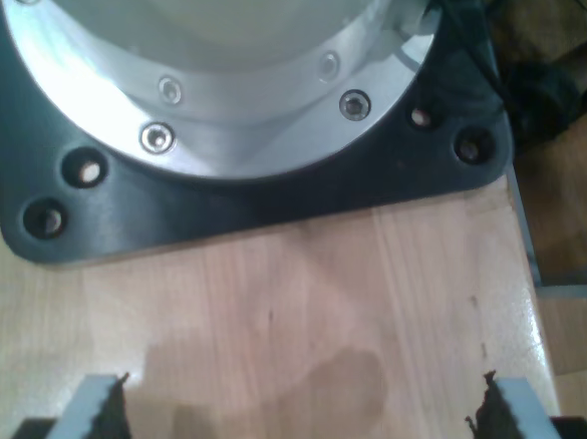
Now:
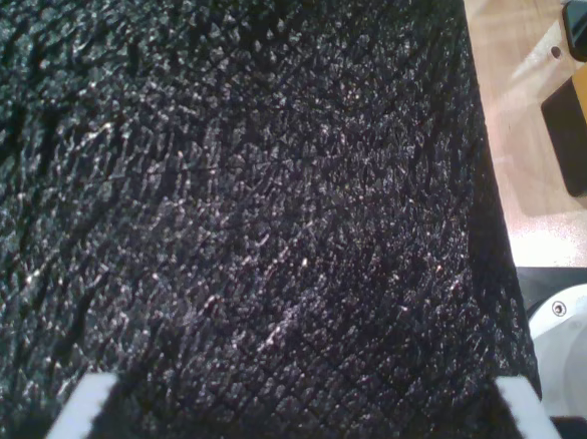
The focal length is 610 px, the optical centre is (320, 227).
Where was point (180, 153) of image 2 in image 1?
out of view
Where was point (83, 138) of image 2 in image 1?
out of view
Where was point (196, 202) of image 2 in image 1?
out of view
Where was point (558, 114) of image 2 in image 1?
out of view
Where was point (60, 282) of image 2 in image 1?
out of view
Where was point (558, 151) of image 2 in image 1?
out of view
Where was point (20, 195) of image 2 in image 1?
out of view
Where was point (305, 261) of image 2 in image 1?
out of view
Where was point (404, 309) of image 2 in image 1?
out of view
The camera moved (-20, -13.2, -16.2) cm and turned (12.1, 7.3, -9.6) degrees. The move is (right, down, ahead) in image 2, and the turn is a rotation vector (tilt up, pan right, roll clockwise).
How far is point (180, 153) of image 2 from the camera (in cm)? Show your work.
Same point in image 1: out of view, so can't triangulate
Depth ≈ 24.6 cm
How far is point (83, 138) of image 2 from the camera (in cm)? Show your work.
Same point in image 1: out of view, so can't triangulate
Depth ≈ 24.0 cm
